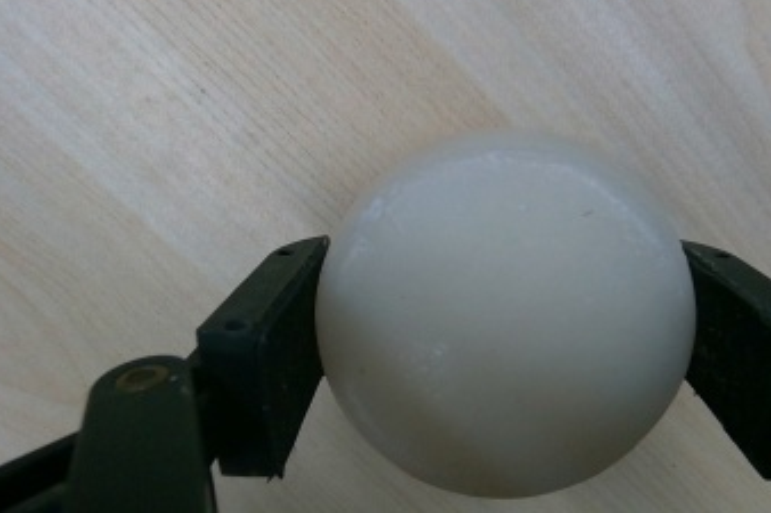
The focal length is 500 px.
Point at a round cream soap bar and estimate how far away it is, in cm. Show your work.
Position in the image: (505, 302)
Endpoints: (365, 438), (642, 193)
Apparent size = √((642 - 365)² + (438 - 193)²) = 370 px
True size ≈ 6.1 cm
Depth = focal length · true size / apparent size = 500 · 6.1 / 370 = 8.2 cm
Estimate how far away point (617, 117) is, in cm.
12.1
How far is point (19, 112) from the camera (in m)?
0.12
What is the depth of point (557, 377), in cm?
7.7
